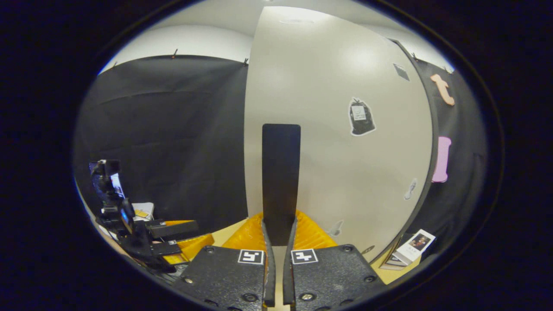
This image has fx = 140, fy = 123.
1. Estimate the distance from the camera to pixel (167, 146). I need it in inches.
~14.4 in
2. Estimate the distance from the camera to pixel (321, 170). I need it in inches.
~5.6 in
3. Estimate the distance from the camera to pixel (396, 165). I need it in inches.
~4.7 in
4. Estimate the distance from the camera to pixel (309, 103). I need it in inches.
~5.5 in
